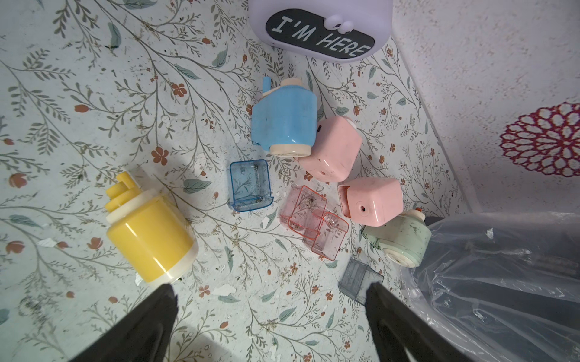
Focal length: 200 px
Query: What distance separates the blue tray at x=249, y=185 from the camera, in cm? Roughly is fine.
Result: The camera is 28 centimeters from the blue tray at x=249, y=185.
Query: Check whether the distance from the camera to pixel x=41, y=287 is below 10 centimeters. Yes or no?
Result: no
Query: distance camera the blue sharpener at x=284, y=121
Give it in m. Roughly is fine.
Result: The depth is 0.21 meters.
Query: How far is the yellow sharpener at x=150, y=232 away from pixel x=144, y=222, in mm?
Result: Close to 9 millimeters.
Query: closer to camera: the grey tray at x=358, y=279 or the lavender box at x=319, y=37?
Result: The lavender box is closest.
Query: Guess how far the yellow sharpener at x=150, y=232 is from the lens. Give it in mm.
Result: 158 millimeters or so.
